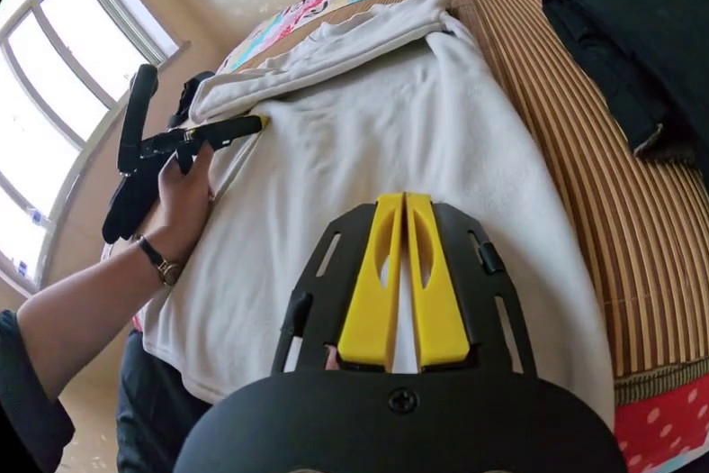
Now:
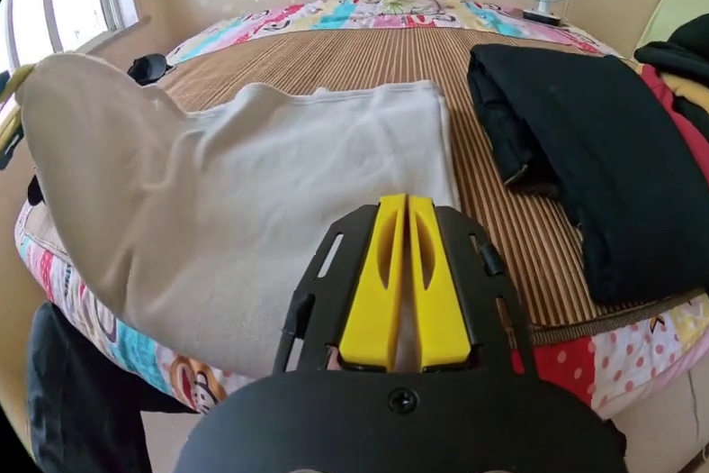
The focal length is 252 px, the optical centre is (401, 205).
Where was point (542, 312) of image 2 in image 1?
[683, 340]
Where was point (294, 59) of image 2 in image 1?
hidden
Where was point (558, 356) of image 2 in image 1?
[689, 395]
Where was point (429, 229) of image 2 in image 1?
moved
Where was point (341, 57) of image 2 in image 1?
hidden
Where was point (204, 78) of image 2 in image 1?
hidden
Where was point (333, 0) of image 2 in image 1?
out of view
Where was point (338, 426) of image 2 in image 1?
on the gripper
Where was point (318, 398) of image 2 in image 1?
on the gripper
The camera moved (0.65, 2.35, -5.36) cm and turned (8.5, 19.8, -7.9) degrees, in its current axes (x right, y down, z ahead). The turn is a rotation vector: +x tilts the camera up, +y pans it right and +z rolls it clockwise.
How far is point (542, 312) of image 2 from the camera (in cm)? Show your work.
Match in image 1: (683, 340)
Lens distortion: too large to triangulate
Depth by eye ≈ 14.8 cm
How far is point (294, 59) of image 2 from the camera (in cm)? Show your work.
Match in image 1: hidden, so can't triangulate
Depth by eye ≈ 47.5 cm
